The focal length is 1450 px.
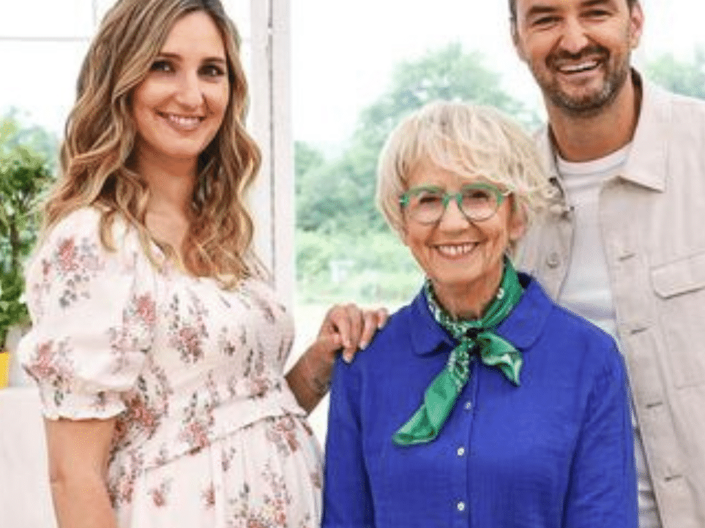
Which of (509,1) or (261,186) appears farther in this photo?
(261,186)

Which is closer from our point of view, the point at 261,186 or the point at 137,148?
the point at 137,148

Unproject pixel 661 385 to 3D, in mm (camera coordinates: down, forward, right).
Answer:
(173, 2049, 440)

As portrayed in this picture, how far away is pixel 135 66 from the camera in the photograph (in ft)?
6.32

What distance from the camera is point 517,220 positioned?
1905 mm

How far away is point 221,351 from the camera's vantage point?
1.94 meters

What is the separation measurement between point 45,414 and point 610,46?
92 centimetres

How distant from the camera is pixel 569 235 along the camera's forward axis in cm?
211

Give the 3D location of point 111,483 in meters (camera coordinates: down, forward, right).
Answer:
(0.29, 1.93, -0.31)

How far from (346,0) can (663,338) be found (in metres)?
3.04

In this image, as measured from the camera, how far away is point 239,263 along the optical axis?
6.74 ft

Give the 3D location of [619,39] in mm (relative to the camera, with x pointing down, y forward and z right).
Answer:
(-322, 2057, 382)

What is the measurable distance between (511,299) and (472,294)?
0.05 m

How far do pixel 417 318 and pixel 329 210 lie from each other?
305cm

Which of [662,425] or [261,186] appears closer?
[662,425]

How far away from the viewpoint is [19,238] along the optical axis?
14.7ft

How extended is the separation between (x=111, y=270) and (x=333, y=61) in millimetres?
3139

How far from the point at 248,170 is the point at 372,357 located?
1.13 ft

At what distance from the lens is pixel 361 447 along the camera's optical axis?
75.6 inches

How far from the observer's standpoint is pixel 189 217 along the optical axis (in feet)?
6.72

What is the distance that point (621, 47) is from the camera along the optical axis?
2055 mm
